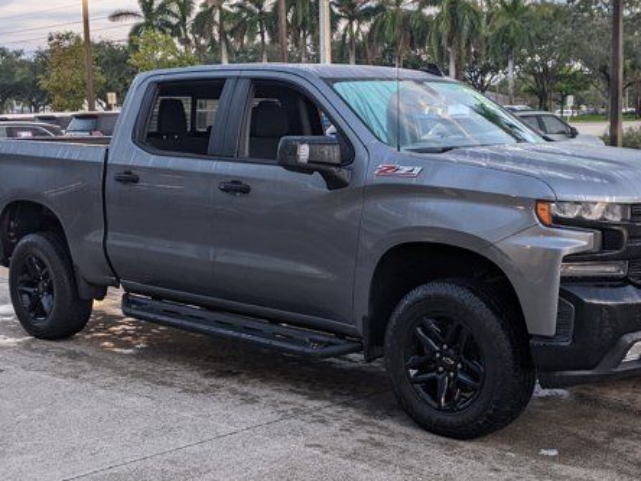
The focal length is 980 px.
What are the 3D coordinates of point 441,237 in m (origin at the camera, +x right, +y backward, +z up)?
(0.60, -4.80, 0.01)

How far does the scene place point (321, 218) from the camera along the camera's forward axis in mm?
5375

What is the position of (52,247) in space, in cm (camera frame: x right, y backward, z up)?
(-194, -718, -5)

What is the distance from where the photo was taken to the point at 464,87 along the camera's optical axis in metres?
6.42

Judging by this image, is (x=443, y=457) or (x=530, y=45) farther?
(x=530, y=45)

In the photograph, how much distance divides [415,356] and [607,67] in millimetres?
71875

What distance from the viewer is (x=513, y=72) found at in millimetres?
78621

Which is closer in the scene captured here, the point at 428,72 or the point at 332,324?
the point at 332,324

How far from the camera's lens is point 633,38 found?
6454 centimetres

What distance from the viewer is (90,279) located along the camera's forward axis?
694 cm

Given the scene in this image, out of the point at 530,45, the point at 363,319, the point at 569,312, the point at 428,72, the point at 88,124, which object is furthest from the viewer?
the point at 530,45

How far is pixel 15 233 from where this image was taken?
7.74m

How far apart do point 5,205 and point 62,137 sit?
1.40 meters

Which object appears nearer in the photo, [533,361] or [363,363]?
[533,361]

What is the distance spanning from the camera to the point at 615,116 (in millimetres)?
22924

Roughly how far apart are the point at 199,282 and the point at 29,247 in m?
1.84

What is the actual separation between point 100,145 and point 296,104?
81.3 inches

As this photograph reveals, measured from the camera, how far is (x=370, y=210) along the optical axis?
5136 millimetres

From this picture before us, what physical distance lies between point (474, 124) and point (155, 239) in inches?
85.1

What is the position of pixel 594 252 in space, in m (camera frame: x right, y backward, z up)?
(1.26, -4.45, -0.05)

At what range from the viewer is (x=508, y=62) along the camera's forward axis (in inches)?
3033

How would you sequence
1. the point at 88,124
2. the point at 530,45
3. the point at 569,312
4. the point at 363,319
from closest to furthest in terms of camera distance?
1. the point at 569,312
2. the point at 363,319
3. the point at 88,124
4. the point at 530,45

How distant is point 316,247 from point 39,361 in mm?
2528
